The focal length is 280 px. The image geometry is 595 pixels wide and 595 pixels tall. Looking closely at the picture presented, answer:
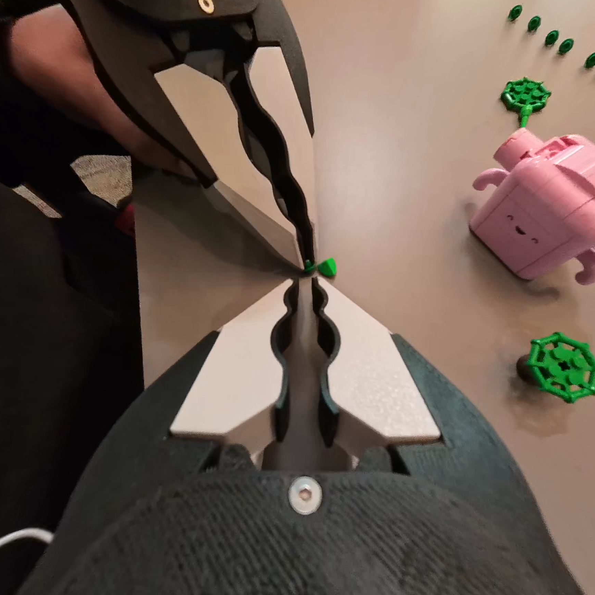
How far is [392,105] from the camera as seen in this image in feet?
0.66

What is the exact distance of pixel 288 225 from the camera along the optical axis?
14.1 centimetres

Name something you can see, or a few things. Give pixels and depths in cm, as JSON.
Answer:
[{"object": "stem", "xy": [525, 95], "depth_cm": 18.3}]

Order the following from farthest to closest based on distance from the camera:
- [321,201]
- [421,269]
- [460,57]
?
[460,57] > [321,201] > [421,269]

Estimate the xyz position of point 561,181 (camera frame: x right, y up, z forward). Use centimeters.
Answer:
(11.0, 4.7, 11.1)

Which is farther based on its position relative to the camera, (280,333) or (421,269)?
(421,269)

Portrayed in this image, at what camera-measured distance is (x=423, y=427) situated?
0.208 ft

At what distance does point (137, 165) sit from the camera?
0.21 m

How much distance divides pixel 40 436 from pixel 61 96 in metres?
0.17

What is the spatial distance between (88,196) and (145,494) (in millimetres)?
380

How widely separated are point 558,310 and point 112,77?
0.728ft

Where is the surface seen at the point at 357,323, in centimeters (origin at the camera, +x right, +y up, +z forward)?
(2.2, -1.0, 9.8)

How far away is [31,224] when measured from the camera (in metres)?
0.19

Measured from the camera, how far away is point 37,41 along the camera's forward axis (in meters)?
0.15

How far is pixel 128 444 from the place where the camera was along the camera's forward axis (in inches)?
2.46

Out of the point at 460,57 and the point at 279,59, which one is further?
the point at 460,57

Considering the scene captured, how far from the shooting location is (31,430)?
12.8 cm

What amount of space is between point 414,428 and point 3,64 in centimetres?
25.7
